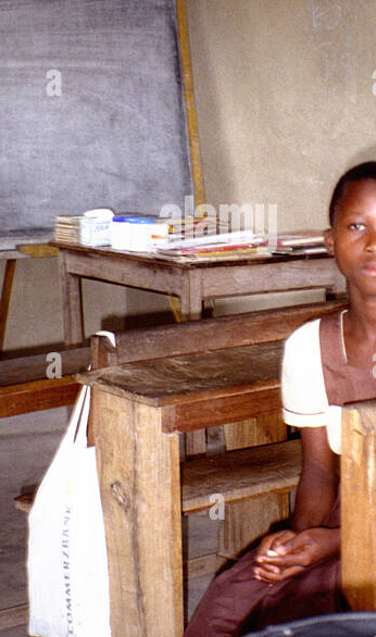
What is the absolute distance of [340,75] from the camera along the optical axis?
513cm

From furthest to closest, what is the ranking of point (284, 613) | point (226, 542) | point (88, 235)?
point (88, 235) > point (226, 542) > point (284, 613)

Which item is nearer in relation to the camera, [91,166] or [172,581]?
[172,581]

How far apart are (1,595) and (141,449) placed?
1.41m

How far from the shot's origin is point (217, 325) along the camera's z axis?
2960mm

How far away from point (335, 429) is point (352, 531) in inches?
14.6

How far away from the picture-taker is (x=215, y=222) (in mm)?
4751

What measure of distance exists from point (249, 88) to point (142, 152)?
22.5 inches

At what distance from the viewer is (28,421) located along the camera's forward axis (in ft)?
19.2

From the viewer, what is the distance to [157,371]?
2.70 meters

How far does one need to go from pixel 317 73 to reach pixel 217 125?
0.92 m

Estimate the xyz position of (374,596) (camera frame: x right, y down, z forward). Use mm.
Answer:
(309, 459, 2123)

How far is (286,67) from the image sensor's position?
216 inches

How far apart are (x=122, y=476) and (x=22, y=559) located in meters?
1.58

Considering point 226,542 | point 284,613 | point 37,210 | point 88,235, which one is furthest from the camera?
point 37,210

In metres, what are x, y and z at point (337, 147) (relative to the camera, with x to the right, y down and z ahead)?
(0.61, -0.70, 5.21)

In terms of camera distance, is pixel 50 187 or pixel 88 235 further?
pixel 50 187

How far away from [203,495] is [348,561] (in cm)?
71

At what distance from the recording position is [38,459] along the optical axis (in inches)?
203

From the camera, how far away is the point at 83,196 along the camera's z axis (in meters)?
5.84

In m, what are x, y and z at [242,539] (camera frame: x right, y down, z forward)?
(0.15, 0.62, 3.59)

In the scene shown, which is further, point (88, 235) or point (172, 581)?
point (88, 235)

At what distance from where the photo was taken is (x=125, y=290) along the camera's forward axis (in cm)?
714
